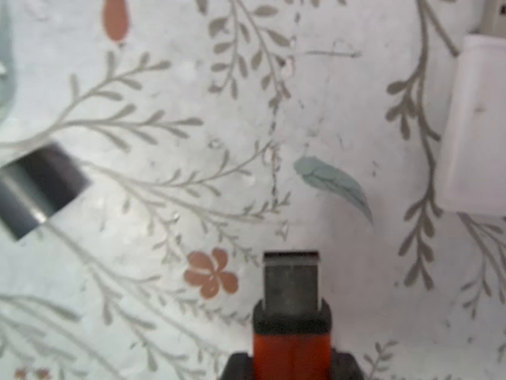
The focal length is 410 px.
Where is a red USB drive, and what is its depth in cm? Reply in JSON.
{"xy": [293, 317], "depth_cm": 8.9}
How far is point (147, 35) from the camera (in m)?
0.092
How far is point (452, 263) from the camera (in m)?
0.109
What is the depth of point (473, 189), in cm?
9.5
